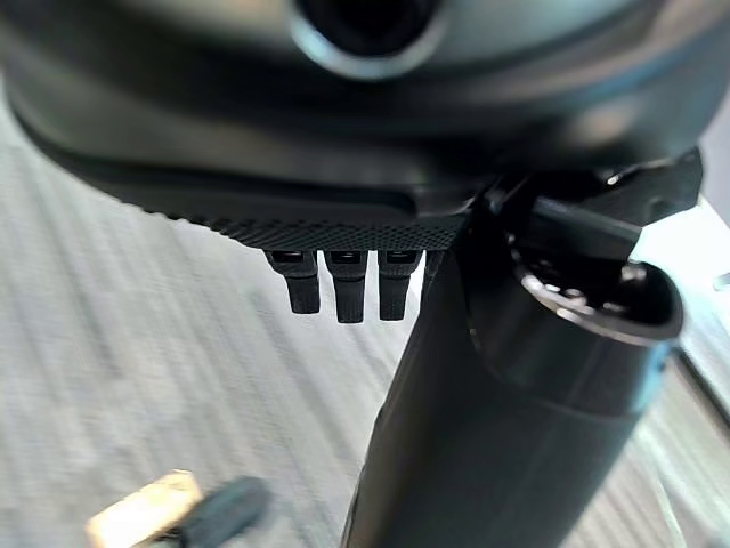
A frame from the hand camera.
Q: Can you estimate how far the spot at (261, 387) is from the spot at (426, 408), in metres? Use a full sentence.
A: The distance from the spot at (426, 408) to the spot at (261, 387) is 0.650m.
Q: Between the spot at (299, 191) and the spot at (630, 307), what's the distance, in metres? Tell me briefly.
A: Straight-line distance, the spot at (299, 191) to the spot at (630, 307): 0.063m.
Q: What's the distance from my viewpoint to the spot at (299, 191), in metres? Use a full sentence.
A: In camera coordinates, the spot at (299, 191) has a depth of 0.065m.
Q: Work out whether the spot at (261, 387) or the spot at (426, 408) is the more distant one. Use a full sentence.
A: When the spot at (261, 387) and the spot at (426, 408) are compared by camera distance, the farther is the spot at (261, 387).
